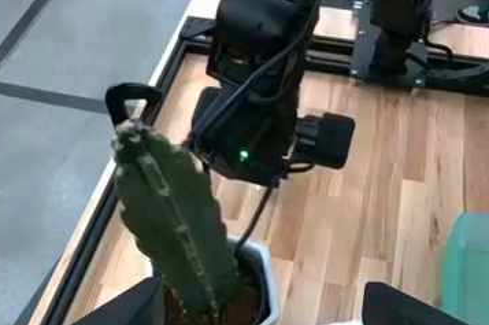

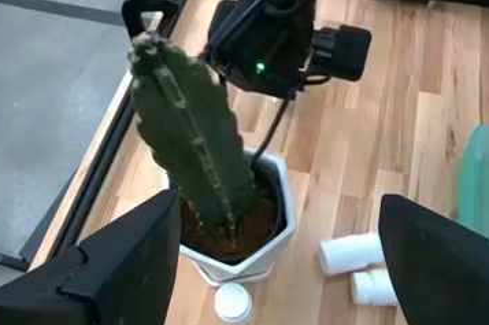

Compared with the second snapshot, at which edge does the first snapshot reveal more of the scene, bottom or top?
Top.

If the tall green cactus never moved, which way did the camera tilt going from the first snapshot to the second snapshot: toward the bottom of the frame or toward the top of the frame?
Toward the bottom of the frame.

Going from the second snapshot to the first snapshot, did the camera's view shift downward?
No.

